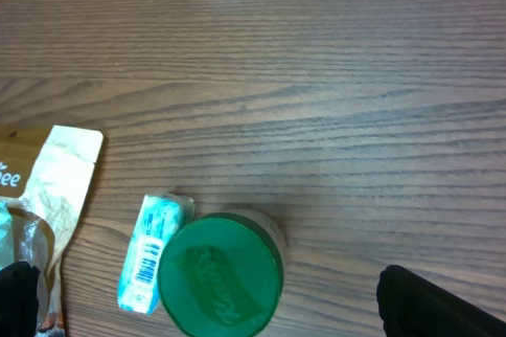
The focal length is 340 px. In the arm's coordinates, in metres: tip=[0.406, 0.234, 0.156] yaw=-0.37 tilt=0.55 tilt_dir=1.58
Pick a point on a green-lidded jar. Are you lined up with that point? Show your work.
Green-lidded jar: at (220, 277)
Going straight down, the gripper lands at: (251, 238)
Error right in the image ≈ -0.016 m
Error up in the image ≈ -0.020 m
Image right, in the arm's axes = (cos(yaw), sin(yaw)) = (cos(-0.37), sin(-0.37)) = (0.932, -0.362)
Image up, in the arm's axes = (-sin(yaw), cos(yaw)) = (0.362, 0.932)
Move = error right × image right + error up × image up = -0.016 × (0.932, -0.362) + (-0.020) × (0.362, 0.932) = (-0.022, -0.013) m
Target = tip + move = (0.406, 0.234) + (-0.022, -0.013) = (0.384, 0.221) m
Distance to move = √((-0.022)² + (-0.013)²) = 0.026 m
Lined up (within 0.02 m)? 0.026 ≥ 0.02, so no
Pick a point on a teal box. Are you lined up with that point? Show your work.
Teal box: at (151, 252)
Going straight down, the gripper lands at: (251, 238)
Error right in the image ≈ -0.069 m
Error up in the image ≈ -0.017 m
Image right, in the arm's axes = (cos(yaw), sin(yaw)) = (cos(-0.37), sin(-0.37)) = (0.932, -0.362)
Image up, in the arm's axes = (-sin(yaw), cos(yaw)) = (0.362, 0.932)
Move = error right × image right + error up × image up = -0.069 × (0.932, -0.362) + (-0.017) × (0.362, 0.932) = (-0.070, 0.009) m
Target = tip + move = (0.406, 0.234) + (-0.070, 0.009) = (0.336, 0.243) m
Distance to move = √((-0.070)² + 0.009²) = 0.071 m
Lined up (within 0.02 m)? 0.071 ≥ 0.02, so no
